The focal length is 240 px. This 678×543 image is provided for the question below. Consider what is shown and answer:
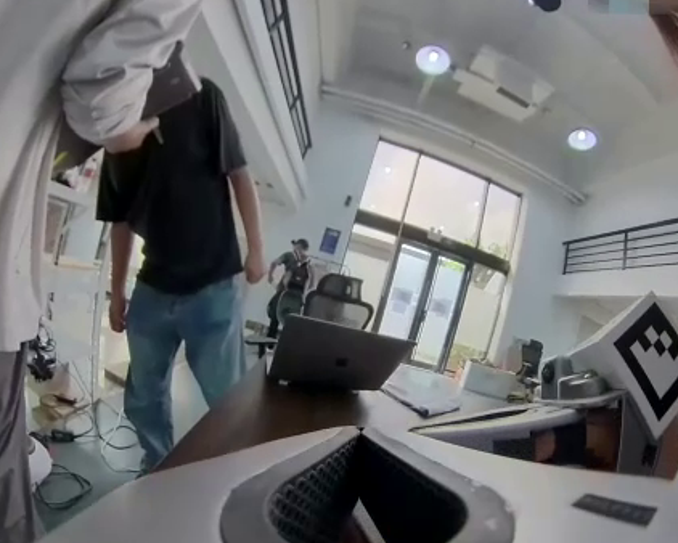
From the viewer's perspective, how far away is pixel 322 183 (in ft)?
15.063

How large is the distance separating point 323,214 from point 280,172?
4.557 ft

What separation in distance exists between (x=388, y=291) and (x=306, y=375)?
164.92 inches

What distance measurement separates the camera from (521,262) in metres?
4.367

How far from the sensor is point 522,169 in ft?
14.428

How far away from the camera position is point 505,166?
458.0 centimetres

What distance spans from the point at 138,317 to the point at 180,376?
65.30 inches

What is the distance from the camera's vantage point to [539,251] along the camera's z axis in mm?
4381

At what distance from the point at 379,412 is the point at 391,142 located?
5398mm

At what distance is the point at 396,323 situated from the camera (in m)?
4.550

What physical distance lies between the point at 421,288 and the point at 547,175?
12.677ft

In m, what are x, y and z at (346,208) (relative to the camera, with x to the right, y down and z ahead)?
(0.128, -1.195, 4.548)

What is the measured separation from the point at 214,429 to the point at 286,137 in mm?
3239

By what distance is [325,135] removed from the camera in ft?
15.328

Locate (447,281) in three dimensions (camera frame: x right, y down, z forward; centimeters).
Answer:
(219.0, 17.2, 462.6)

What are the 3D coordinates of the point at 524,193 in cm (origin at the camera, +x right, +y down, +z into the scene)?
(413.2, -192.0, 460.8)

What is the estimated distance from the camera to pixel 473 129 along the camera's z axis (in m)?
4.246

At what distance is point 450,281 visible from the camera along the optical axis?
462.5 cm
